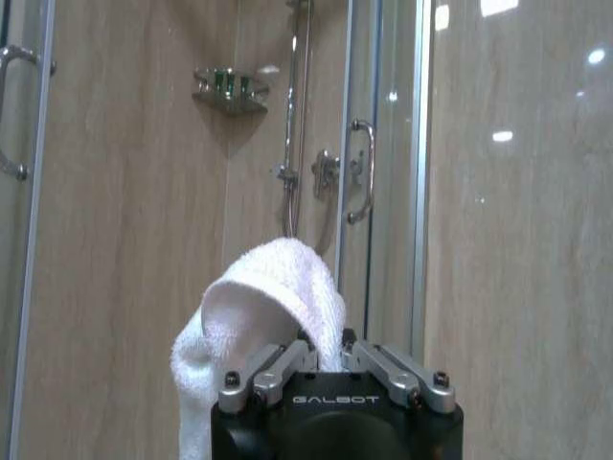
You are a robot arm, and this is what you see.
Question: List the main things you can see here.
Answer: Towel, gripper, glass doors, metal handles, shower rail, corner shelf

Question: 80 centimeters: is point (335,95) farther than that from the camera? (Y/N)
Answer: Y

Question: How far would I have to move to get from point (198,43) to the towel located at (270,296) in a straight line? (in centimeters) Reply in plain English.
Answer: The real-world distance between point (198,43) and the towel located at (270,296) is approximately 122.8 centimeters.

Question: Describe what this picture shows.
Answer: A black and silver robot gripper is next to a white towel in front of a shower with glass doors and beige walls.

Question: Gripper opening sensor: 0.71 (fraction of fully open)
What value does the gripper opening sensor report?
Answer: 0.71 of fully open

Question: What's the range from the camera to the towel located at (270,296)? (in centimeters) Reply in plain English.
Answer: The towel located at (270,296) appears at a camera distance of 17.5 centimeters.

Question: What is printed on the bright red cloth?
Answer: The cloth is white, not red, and no print is visible.

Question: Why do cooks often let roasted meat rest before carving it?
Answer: Resting helps the meat hold on to more of its juices when it is cut.

